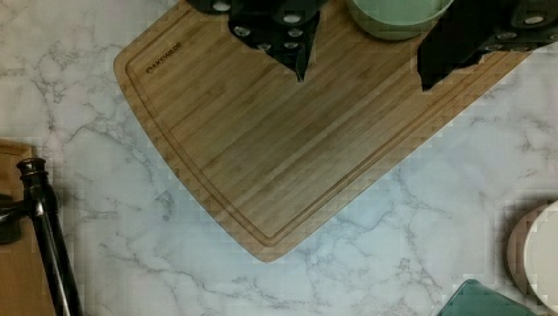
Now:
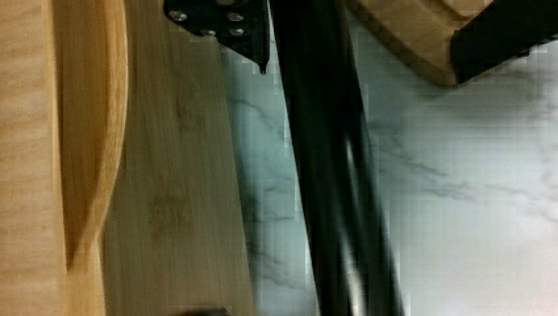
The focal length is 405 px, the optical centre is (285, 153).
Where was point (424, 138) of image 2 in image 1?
[266, 283]
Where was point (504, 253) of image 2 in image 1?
out of view
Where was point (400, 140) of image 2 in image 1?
[256, 284]
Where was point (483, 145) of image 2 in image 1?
[289, 283]
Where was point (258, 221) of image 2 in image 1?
out of view
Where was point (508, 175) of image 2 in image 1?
[300, 295]
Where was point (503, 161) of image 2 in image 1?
[298, 289]
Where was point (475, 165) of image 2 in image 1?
[287, 292]
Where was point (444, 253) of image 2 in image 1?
out of view
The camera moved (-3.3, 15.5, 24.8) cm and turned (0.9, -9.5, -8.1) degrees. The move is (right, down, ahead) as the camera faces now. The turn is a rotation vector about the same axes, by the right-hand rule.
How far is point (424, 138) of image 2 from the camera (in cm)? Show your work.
Same point in image 1: (266, 283)
Lens distortion: small
With the camera's turn undone = (266, 283) rotated by (-0.9, 9.5, 8.1) degrees = (314, 291)
Parallax in y = 291 - 138 = 153 px
Pixels from centre = 291 - 153 = 138 px
Depth = (focal length × move down - pixels from centre × move ahead) / parallax = (405 × 15.5 - 138 × 24.8) / 153 = (6277.5 - 3422.4) / 153 = 2855.1 / 153 = 18.7 cm
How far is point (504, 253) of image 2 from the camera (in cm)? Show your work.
Same point in image 1: out of view, so can't triangulate
Estimated depth ≈ 17.6 cm
